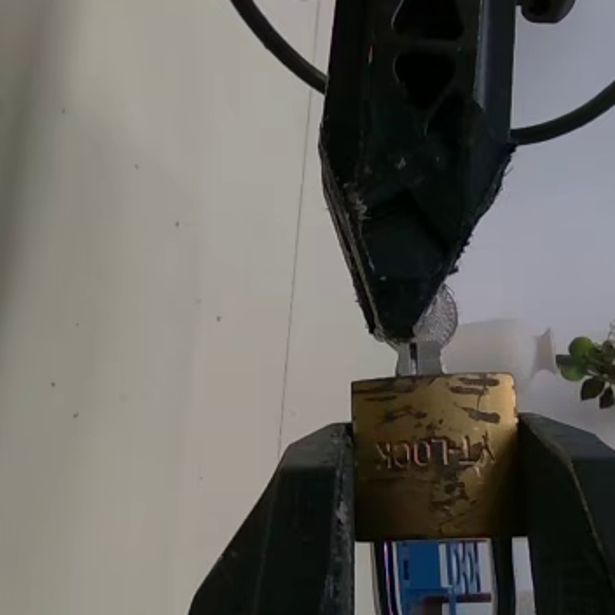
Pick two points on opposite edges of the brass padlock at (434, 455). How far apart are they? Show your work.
Physical size ≈ 2.3 cm
Edge pixels: (433, 377), (437, 537)
Size in the image = √((437 - 433)² + (537 - 377)²) = 160 px
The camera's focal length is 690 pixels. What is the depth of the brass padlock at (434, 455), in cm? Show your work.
Depth = focal length × physical size / size in the image = 690 × 2.3 / 160 = 9.9 cm
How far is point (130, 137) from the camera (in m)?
0.272
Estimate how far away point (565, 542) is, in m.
0.077
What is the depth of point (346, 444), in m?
0.093
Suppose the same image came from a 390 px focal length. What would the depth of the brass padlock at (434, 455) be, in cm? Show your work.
Depth = focal length × physical size / size in the image = 390 × 2.3 / 160 = 5.6 cm
